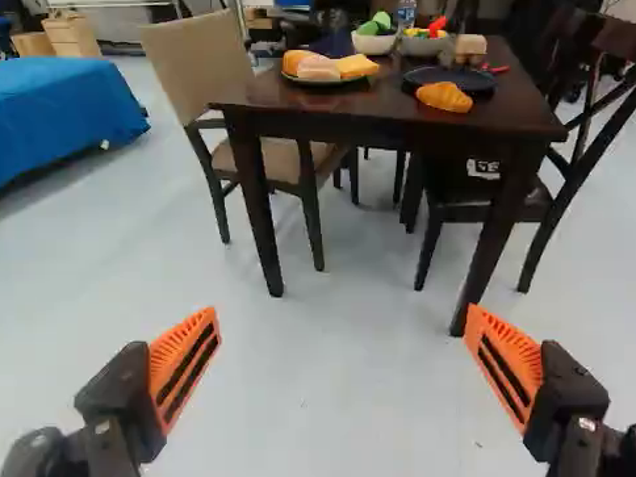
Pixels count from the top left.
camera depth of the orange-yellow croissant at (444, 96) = 0.638 metres
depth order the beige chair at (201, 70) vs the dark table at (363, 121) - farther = the beige chair
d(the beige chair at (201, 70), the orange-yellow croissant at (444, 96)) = 0.794 metres
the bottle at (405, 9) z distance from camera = 1.040 metres
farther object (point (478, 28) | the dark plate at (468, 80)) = point (478, 28)
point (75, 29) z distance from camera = 4.247 metres
